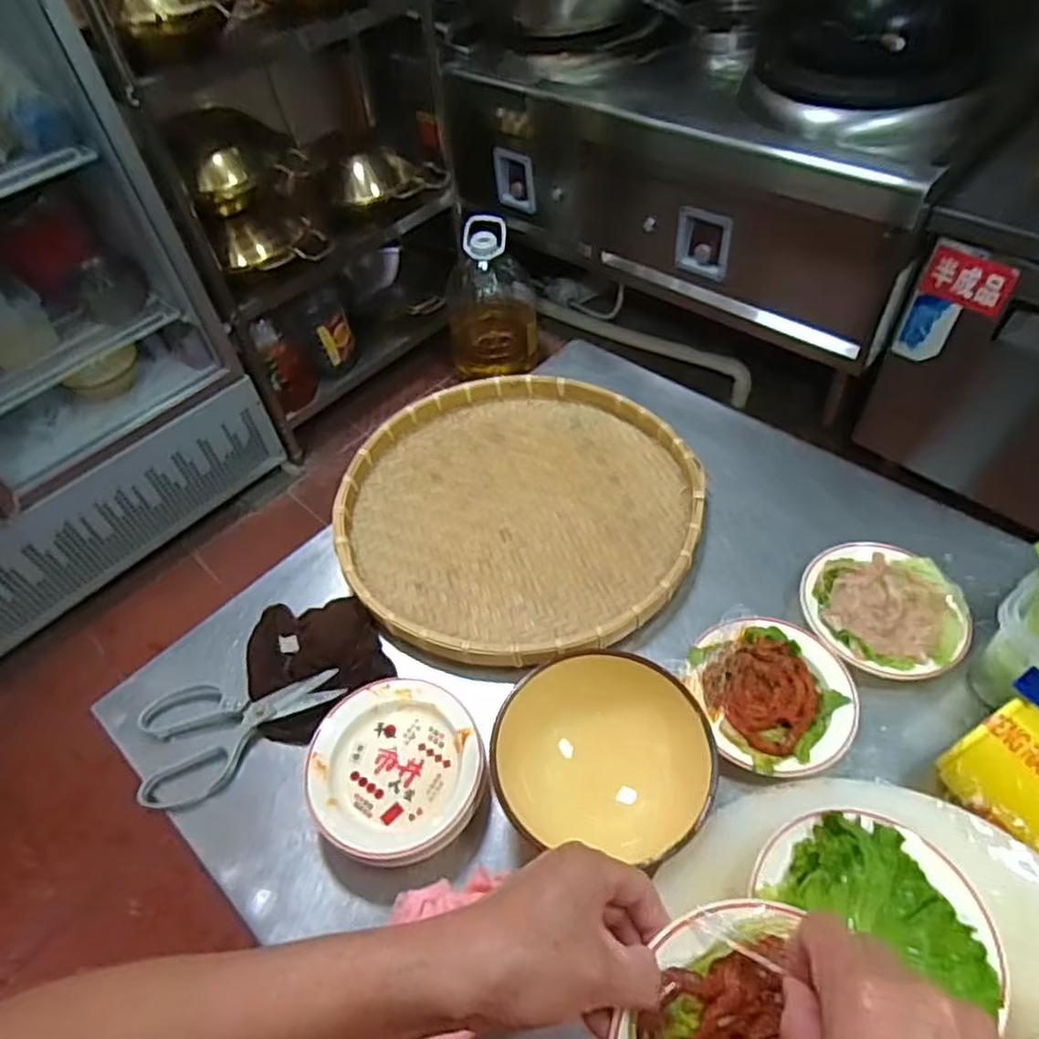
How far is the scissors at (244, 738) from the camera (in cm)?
67.5
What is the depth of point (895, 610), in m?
0.679
